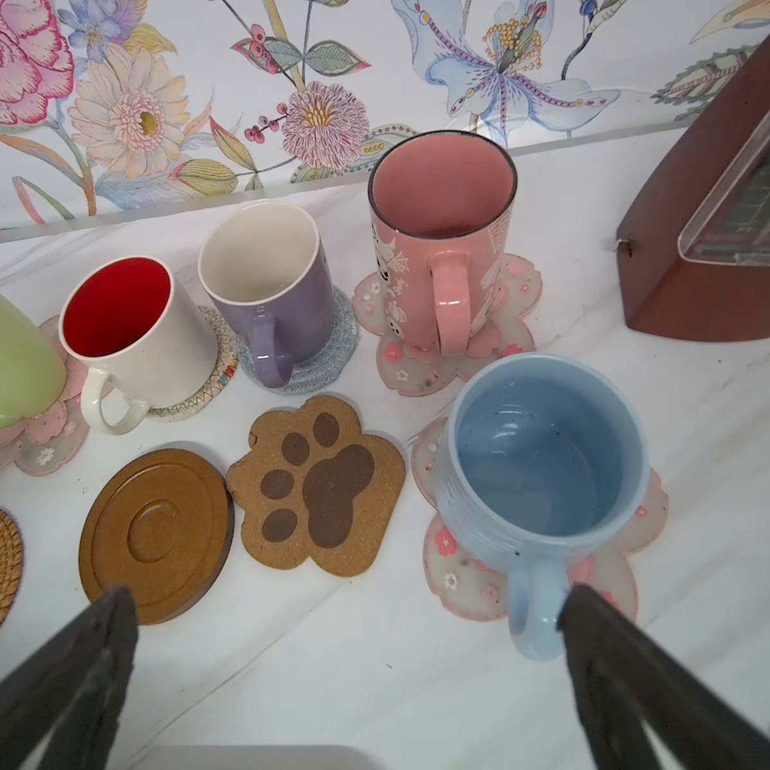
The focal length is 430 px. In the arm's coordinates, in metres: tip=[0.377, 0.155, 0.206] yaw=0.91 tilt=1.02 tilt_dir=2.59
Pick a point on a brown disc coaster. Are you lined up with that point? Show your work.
Brown disc coaster: at (156, 533)
Where the gripper would land if it went straight down: (395, 630)
Gap right in the picture ≈ -0.162 m
Gap up in the picture ≈ 0.057 m
Picture right, in the arm's axes = (cos(yaw), sin(yaw)) = (cos(0.91), sin(0.91)) = (0.614, 0.790)
Picture up, in the arm's axes = (-sin(yaw), cos(yaw)) = (-0.790, 0.614)
Move = gap right × picture right + gap up × picture up = -0.162 × (0.614, 0.790) + 0.057 × (-0.790, 0.614) = (-0.144, -0.093) m
Target = tip + move = (0.377, 0.155) + (-0.144, -0.093) = (0.233, 0.062) m
Length of the move = √((-0.144)² + (-0.093)²) = 0.171 m
Lined up (within 0.02 m)? 0.171 ≥ 0.02, so no
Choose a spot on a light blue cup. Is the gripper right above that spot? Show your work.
Light blue cup: at (541, 455)
Where the gripper would land if it went straight down: (395, 630)
Gap right in the picture ≈ 0.103 m
Gap up in the picture ≈ 0.092 m
Picture right, in the arm's axes = (cos(yaw), sin(yaw)) = (cos(0.91), sin(0.91)) = (0.614, 0.790)
Picture up, in the arm's axes = (-sin(yaw), cos(yaw)) = (-0.790, 0.614)
Move = gap right × picture right + gap up × picture up = 0.103 × (0.614, 0.790) + 0.092 × (-0.790, 0.614) = (-0.009, 0.138) m
Target = tip + move = (0.377, 0.155) + (-0.009, 0.138) = (0.368, 0.293) m
Length of the move = √((-0.009)² + 0.138²) = 0.138 m
Lined up (within 0.02 m)? 0.138 ≥ 0.02, so no
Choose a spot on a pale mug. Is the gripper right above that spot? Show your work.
Pale mug: at (148, 338)
Where the gripper would land if it went straight down: (395, 630)
Gap right in the picture ≈ -0.143 m
Gap up in the picture ≈ 0.155 m
Picture right, in the arm's axes = (cos(yaw), sin(yaw)) = (cos(0.91), sin(0.91)) = (0.614, 0.790)
Picture up, in the arm's axes = (-sin(yaw), cos(yaw)) = (-0.790, 0.614)
Move = gap right × picture right + gap up × picture up = -0.143 × (0.614, 0.790) + 0.155 × (-0.790, 0.614) = (-0.210, -0.018) m
Target = tip + move = (0.377, 0.155) + (-0.210, -0.018) = (0.167, 0.137) m
Length of the move = √((-0.210)² + (-0.018)²) = 0.211 m
Lined up (within 0.02 m)? 0.211 ≥ 0.02, so no
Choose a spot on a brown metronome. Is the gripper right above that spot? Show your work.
Brown metronome: at (747, 210)
Where the gripper would land if it went straight down: (395, 630)
Gap right in the picture ≈ 0.220 m
Gap up in the picture ≈ 0.189 m
Picture right, in the arm's axes = (cos(yaw), sin(yaw)) = (cos(0.91), sin(0.91)) = (0.614, 0.790)
Picture up, in the arm's axes = (-sin(yaw), cos(yaw)) = (-0.790, 0.614)
Move = gap right × picture right + gap up × picture up = 0.220 × (0.614, 0.790) + 0.189 × (-0.790, 0.614) = (-0.014, 0.290) m
Target = tip + move = (0.377, 0.155) + (-0.014, 0.290) = (0.363, 0.445) m
Length of the move = √((-0.014)² + 0.290²) = 0.290 m
Lined up (within 0.02 m)? 0.290 ≥ 0.02, so no
